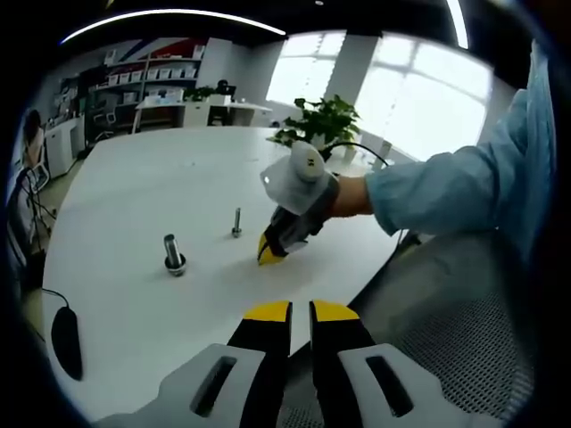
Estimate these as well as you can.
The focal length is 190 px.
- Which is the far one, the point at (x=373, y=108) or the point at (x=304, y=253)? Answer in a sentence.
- Given the point at (x=373, y=108) and the point at (x=304, y=253), the farther one from the lens is the point at (x=373, y=108).
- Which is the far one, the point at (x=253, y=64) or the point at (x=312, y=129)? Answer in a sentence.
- Given the point at (x=253, y=64) and the point at (x=312, y=129), the farther one from the lens is the point at (x=253, y=64).
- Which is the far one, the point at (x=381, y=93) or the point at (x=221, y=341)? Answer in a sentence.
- Given the point at (x=381, y=93) and the point at (x=221, y=341), the farther one from the lens is the point at (x=381, y=93).
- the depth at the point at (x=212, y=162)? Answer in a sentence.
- In camera coordinates, the point at (x=212, y=162) has a depth of 0.579 meters.
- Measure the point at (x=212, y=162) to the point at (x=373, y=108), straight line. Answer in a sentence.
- A straight line from the point at (x=212, y=162) to the point at (x=373, y=108) would be 2.393 meters long.
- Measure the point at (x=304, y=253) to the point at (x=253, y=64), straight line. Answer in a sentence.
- The distance separating the point at (x=304, y=253) and the point at (x=253, y=64) is roughly 5.324 meters.
